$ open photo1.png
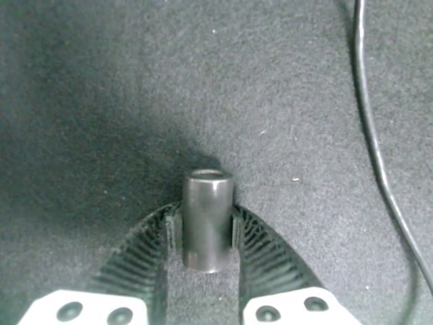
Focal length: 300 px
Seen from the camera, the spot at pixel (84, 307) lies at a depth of 2.8 inches.
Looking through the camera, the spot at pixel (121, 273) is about 3.3 inches away.
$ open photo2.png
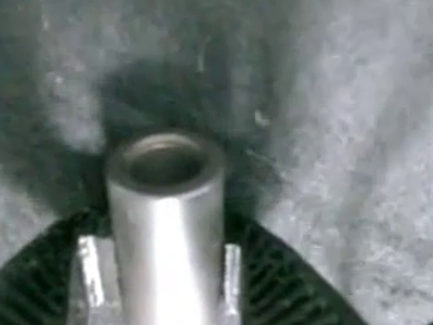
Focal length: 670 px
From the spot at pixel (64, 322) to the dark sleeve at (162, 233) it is 0.9 inches.
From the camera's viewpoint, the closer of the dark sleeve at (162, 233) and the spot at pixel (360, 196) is the dark sleeve at (162, 233).
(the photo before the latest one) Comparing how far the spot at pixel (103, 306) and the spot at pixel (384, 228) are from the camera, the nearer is the spot at pixel (103, 306).
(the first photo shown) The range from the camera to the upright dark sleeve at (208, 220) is 4.2 inches.
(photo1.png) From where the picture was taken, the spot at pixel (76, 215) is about 4.9 inches away.
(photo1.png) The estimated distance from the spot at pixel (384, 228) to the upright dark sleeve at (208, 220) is 3.1 inches.
